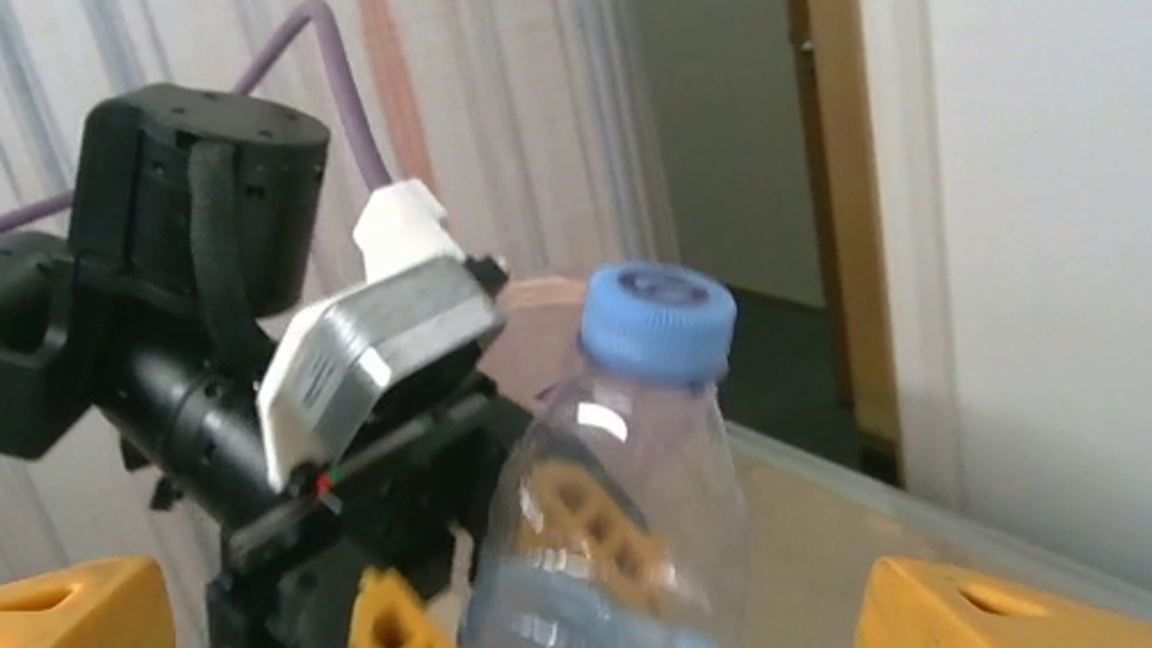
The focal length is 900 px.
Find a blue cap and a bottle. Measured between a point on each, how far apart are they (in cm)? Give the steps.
Blue cap: at (653, 322), depth ≈ 18.1 cm
Bottle: at (617, 578), depth ≈ 19.7 cm
Offset across the image ≈ 5.7 cm
Depth offset = 19.7 - 18.1 = 1.6 cm
Total distance = sqrt(offset across the image^2 + depth offset^2) = sqrt(5.7^2 + 1.6^2) = 5.9 cm
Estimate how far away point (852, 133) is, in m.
0.834
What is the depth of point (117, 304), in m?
0.290
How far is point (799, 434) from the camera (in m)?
2.348
